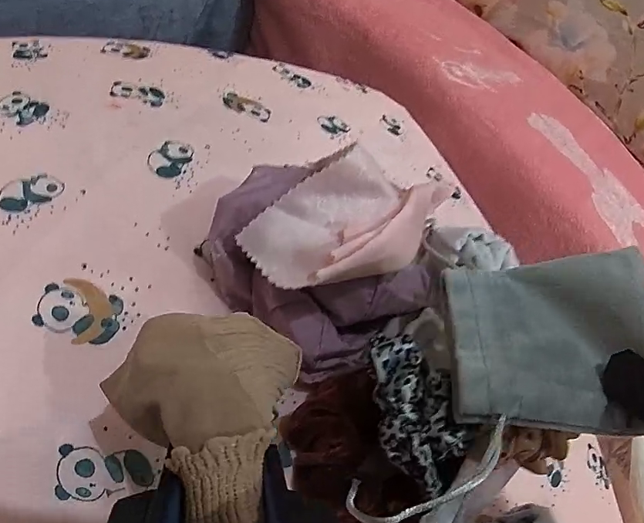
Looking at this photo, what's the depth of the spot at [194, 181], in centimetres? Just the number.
24.4

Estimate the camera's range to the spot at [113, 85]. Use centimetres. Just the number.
26.9

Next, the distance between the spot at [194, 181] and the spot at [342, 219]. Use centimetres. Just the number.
9.8

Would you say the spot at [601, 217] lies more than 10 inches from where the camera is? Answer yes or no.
Yes

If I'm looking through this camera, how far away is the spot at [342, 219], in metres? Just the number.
0.186

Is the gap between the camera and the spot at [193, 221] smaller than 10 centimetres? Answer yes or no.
No

